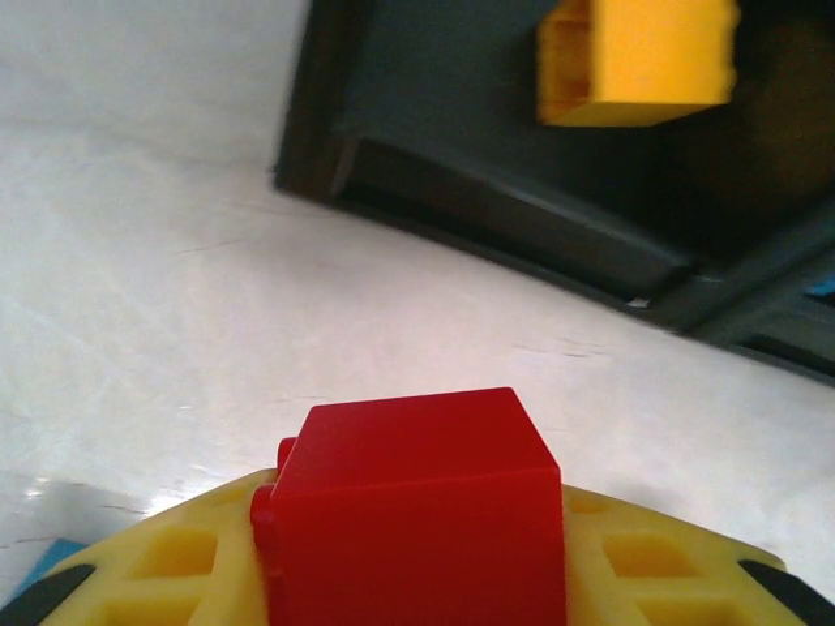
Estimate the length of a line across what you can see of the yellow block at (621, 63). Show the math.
Physical span ≈ 5.2 cm
Opposite edges: (538, 63), (731, 63)
Span in pixels = 731 - 538 = 193 px
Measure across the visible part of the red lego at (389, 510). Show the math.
Physical span ≈ 4.1 cm
Opposite edges: (252, 514), (561, 506)
Span in pixels = √((561 - 252)² + (514 - 506)²) = 309 px
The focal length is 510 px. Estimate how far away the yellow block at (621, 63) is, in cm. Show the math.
Depth = focal length · physical span / span in pixels = 510 · 5.2 / 193 = 13.7 cm
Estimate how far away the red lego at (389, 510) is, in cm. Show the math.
Depth = focal length · physical span / span in pixels = 510 · 4.1 / 309 = 6.8 cm
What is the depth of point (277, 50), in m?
0.144
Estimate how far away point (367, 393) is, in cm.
16.4
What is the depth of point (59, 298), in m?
0.141
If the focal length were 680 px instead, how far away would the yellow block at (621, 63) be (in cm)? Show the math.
Depth = focal length · physical span / span in pixels = 680 · 5.2 / 193 = 18.3 cm
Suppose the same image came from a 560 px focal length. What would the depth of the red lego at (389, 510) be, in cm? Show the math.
Depth = focal length · physical span / span in pixels = 560 · 4.1 / 309 = 7.4 cm
